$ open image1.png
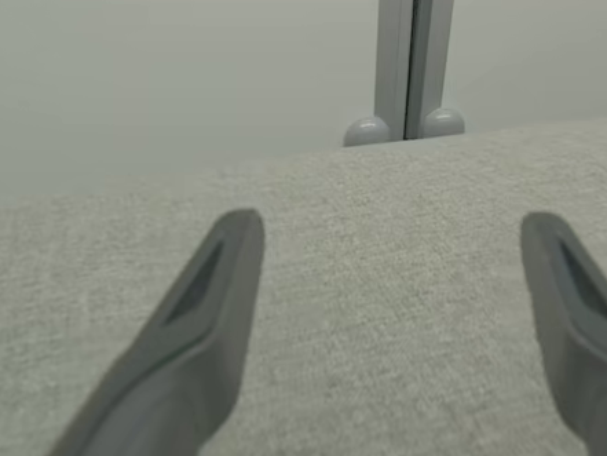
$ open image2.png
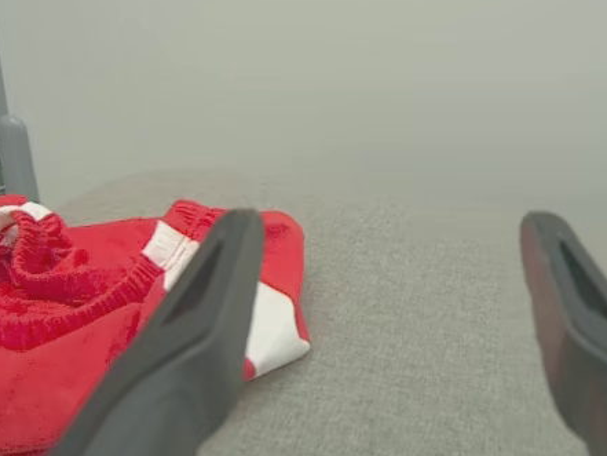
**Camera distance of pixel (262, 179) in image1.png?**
The depth is 22.5cm.

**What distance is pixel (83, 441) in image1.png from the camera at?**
That's 7.2cm.

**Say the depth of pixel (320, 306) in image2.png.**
About 36.2cm.

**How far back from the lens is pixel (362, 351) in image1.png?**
14.7cm or so.

